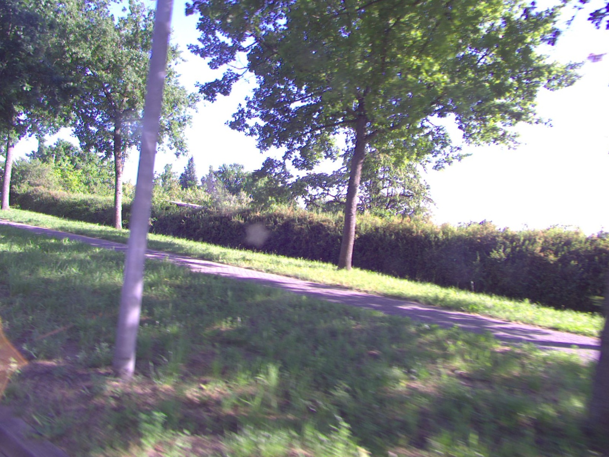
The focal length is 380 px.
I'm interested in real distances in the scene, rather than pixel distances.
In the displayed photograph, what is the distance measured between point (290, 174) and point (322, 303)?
8659 mm

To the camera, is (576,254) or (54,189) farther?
(54,189)

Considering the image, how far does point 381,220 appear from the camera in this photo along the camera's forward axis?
20.3m

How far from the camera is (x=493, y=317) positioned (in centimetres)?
777

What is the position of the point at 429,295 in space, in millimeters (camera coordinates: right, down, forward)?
(3016, 1564, 9076)

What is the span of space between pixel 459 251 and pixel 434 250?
83 cm

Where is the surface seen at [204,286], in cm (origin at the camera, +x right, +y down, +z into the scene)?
(-195, 109, 724)

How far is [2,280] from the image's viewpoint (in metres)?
5.82

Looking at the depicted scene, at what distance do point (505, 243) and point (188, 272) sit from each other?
35.5 ft

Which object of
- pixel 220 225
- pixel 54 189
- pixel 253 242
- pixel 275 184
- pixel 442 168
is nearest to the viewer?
pixel 442 168

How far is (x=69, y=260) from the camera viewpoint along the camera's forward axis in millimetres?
8488

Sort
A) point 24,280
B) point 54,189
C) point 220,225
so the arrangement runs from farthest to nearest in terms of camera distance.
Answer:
1. point 54,189
2. point 220,225
3. point 24,280

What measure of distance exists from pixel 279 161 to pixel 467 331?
959cm

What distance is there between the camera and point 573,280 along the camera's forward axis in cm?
1143

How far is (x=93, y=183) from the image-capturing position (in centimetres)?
5422

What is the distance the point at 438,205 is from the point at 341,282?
16128mm

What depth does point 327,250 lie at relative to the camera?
650 inches

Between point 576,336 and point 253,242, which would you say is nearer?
point 576,336

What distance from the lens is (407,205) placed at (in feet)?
88.5

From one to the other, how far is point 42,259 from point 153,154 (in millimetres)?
6589

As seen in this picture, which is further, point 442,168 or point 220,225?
point 220,225

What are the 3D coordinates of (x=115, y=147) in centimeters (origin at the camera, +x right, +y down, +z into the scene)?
(-922, -377, 1832)

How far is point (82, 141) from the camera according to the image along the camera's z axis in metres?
18.1
